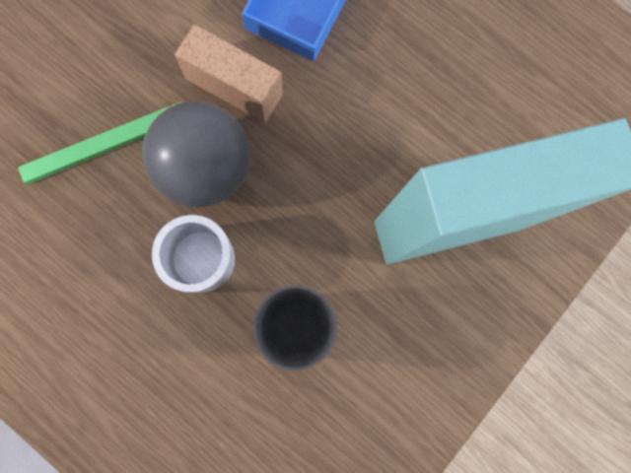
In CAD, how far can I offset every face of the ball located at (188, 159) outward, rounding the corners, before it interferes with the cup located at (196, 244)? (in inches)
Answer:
0.3 inches.
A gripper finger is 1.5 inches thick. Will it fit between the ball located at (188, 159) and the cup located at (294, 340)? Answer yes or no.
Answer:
Yes.
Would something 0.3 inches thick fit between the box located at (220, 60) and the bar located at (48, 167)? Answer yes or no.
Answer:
Yes.
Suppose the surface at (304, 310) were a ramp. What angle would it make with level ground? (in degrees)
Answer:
0°.
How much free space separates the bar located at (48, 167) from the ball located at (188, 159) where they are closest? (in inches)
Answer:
0.5 inches.
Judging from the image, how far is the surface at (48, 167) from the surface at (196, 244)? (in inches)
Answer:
4.5 inches.
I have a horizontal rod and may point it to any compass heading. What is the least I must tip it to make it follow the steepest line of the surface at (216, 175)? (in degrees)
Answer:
49°.
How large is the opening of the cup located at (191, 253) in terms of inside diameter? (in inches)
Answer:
1.5 inches.
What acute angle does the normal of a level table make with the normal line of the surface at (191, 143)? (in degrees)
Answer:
8°.
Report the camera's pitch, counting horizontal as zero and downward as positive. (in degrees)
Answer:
82°.
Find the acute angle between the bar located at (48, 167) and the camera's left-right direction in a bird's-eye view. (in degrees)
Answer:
24°.
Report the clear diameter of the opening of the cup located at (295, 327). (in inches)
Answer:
1.8 inches.
